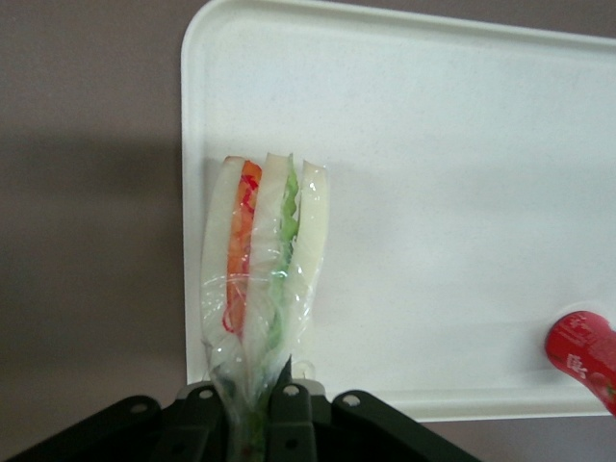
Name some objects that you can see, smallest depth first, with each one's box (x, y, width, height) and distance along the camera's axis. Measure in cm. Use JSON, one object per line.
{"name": "white tray", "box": [182, 0, 434, 421], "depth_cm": 23.6}
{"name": "red bottle", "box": [545, 311, 71, 105], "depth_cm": 26.0}

